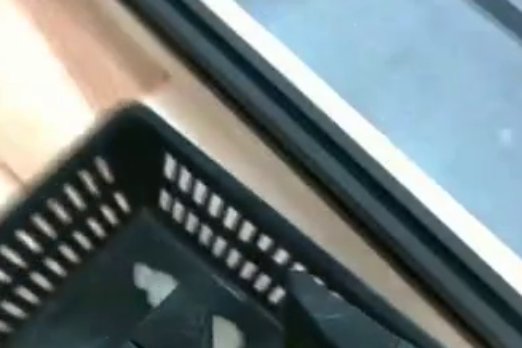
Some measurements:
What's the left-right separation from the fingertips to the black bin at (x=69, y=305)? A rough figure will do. It comes to 63 millimeters left.
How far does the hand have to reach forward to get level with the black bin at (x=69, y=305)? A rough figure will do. Something like 75 millimeters.
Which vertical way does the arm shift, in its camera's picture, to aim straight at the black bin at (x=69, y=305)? That's a move down.
